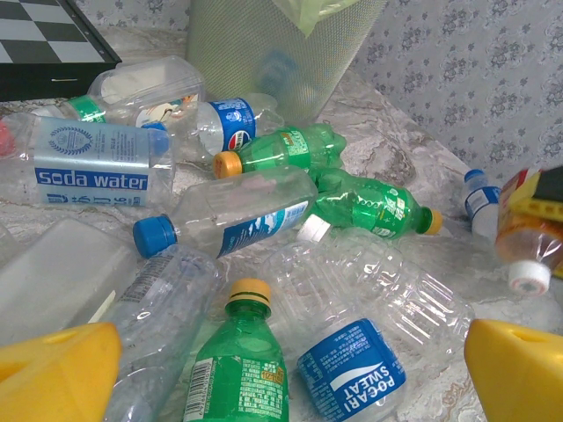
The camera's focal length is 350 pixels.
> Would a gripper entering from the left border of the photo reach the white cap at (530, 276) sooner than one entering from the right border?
No.
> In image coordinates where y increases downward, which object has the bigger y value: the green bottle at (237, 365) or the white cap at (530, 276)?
The green bottle.
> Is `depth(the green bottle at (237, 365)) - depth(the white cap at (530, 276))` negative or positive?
Negative.
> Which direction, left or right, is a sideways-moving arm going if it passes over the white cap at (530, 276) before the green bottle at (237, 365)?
Left.
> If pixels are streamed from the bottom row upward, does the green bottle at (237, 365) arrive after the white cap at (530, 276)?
No.
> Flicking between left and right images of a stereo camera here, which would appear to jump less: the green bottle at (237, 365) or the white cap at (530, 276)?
The white cap.
